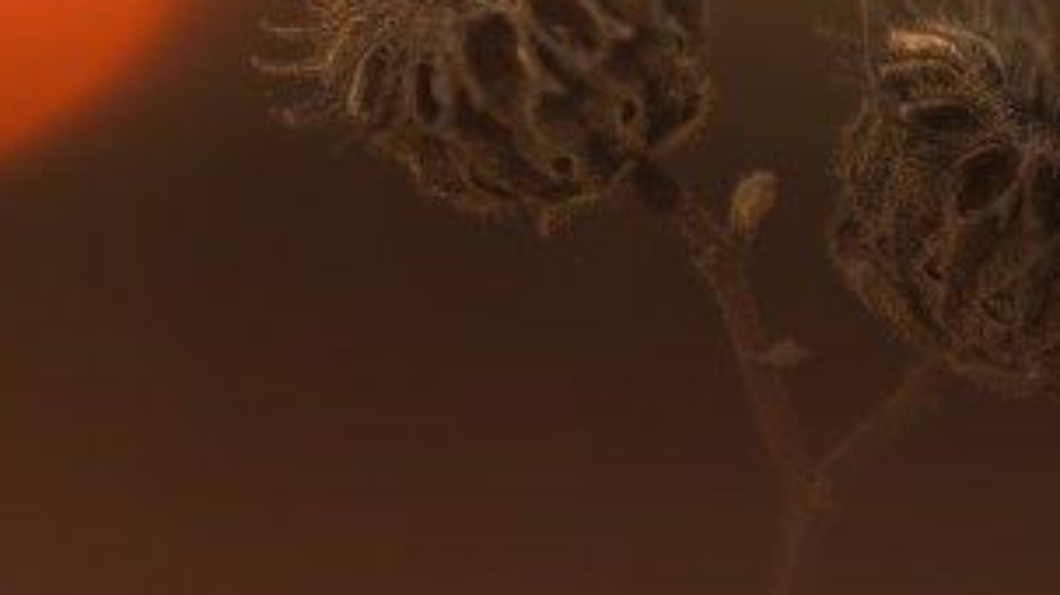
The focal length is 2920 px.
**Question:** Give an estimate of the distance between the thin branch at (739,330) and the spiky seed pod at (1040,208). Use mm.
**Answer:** approx. 13 millimeters

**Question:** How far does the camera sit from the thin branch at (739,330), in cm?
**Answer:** approx. 11.3 centimeters

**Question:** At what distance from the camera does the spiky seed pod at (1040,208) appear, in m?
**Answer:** approx. 0.106 meters

